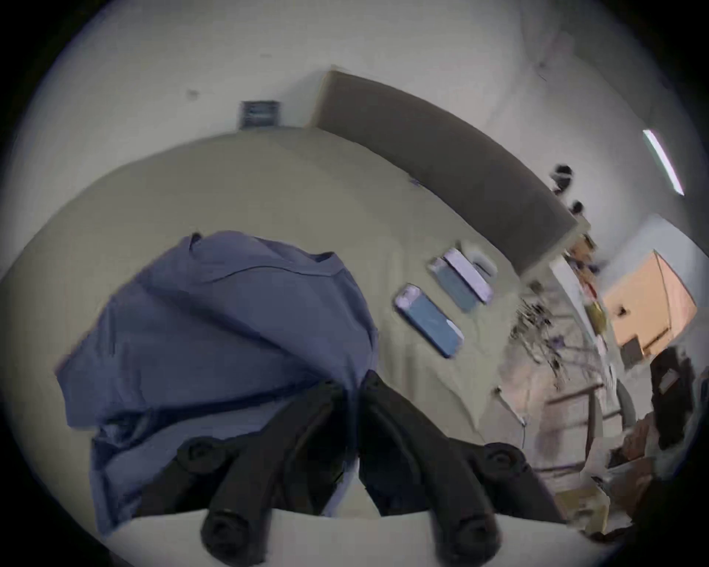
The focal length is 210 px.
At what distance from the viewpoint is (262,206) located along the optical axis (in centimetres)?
37.3

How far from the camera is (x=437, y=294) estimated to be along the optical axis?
1.329 feet

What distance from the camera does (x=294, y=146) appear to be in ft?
1.918

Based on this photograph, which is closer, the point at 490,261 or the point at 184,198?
the point at 184,198

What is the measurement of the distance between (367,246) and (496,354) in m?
0.370

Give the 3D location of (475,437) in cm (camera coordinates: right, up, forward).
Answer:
(20.6, -26.4, 25.6)

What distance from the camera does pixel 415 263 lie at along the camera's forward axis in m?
0.430

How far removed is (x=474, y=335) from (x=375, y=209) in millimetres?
363

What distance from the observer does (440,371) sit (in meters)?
0.309

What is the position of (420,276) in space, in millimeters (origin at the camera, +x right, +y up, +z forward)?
(132, 16, 414)

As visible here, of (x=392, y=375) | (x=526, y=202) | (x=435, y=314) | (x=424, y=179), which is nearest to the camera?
(x=392, y=375)

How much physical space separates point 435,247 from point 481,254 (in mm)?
165

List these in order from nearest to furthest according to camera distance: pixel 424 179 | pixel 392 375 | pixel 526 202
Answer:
pixel 392 375 → pixel 526 202 → pixel 424 179

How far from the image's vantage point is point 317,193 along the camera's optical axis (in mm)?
451

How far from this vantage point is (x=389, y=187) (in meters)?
0.563

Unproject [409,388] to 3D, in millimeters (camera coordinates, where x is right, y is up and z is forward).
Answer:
(79, -152, 273)

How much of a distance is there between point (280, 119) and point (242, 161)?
52.7 centimetres

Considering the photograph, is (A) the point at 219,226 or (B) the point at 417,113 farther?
(B) the point at 417,113

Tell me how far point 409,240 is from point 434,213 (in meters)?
0.185

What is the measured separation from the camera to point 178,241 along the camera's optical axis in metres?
0.265

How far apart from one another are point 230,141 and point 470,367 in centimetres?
91.8

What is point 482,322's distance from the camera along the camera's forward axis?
1.370 ft

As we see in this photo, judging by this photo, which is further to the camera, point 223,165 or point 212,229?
point 223,165
